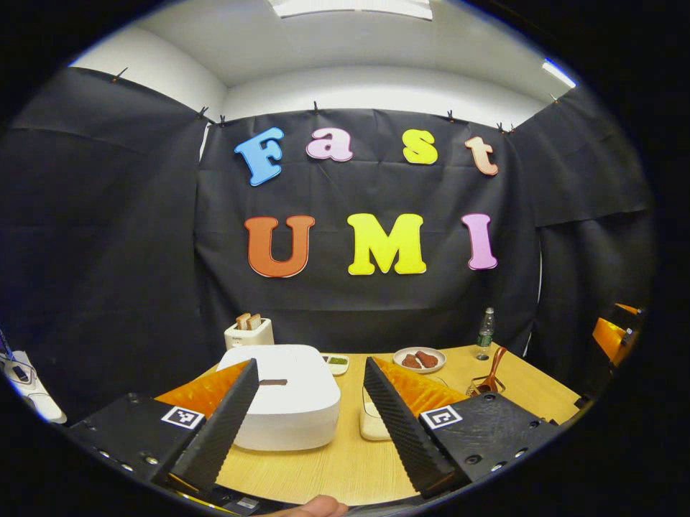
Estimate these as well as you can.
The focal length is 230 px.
Q1. Let me know the depth of the toaster at (246, 337). [centimeters]
A1. 60.4

Q2. Say the depth of the chopstick holder at (485, 387). [centimeters]
A2. 39.7

Q3. From the camera, how far is the small white dish at (337, 370)? [centimeters]
A3. 67.6

Q4. What's the camera depth reading for the white rice cooker at (284, 403)? [centimeters]
A4. 27.1

